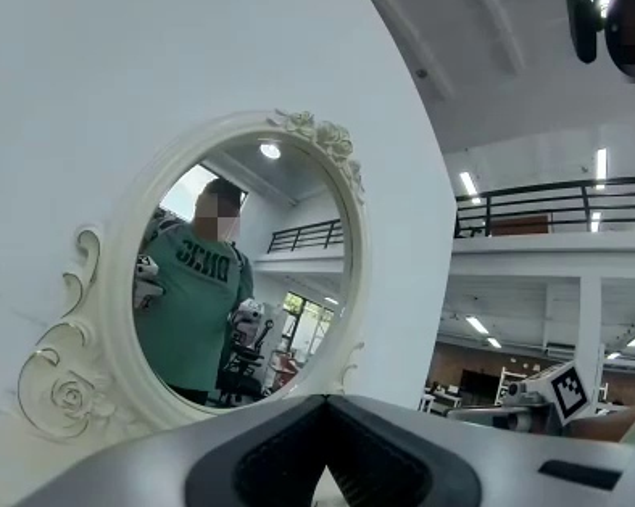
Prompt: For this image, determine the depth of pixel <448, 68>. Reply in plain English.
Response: Roughly 339.8 centimeters from the viewpoint.

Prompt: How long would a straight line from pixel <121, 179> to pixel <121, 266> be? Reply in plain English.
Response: I'd say 12.4 centimeters.

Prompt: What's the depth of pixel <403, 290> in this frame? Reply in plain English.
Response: I'd estimate 76.7 centimeters.

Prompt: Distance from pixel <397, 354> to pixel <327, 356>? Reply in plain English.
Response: Roughly 32.5 centimeters.

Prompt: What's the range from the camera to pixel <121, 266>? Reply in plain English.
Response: I'd estimate 28.9 centimeters.

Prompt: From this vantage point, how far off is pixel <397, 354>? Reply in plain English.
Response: Depth: 73.9 centimeters.

